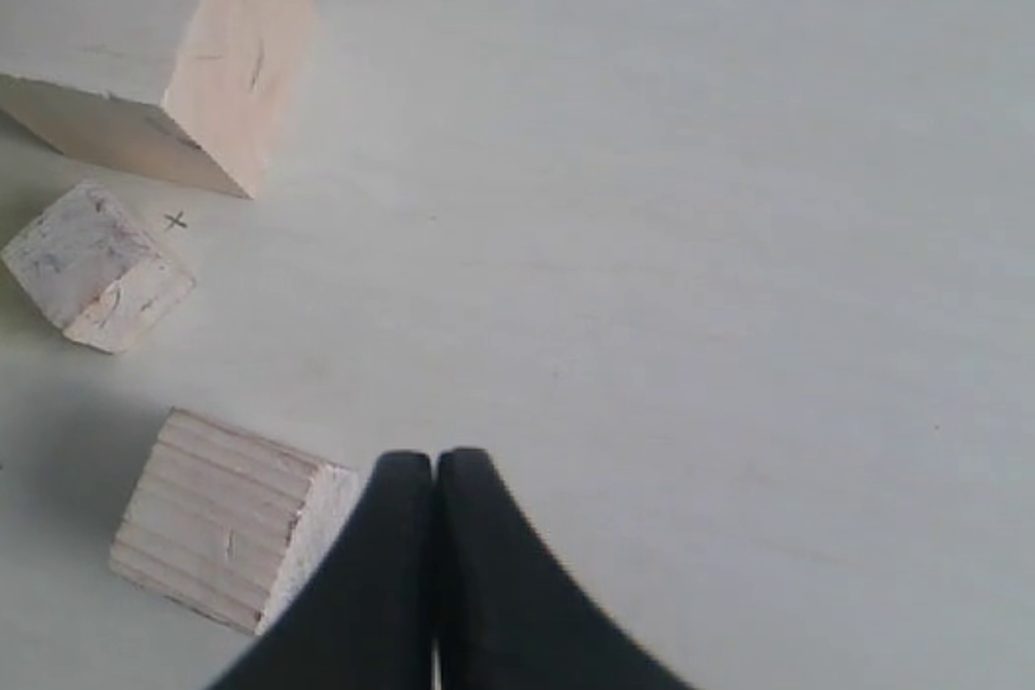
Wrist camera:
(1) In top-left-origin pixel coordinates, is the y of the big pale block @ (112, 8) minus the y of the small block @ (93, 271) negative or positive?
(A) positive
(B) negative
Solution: (B) negative
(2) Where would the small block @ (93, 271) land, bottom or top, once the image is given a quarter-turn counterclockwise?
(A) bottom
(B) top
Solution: (A) bottom
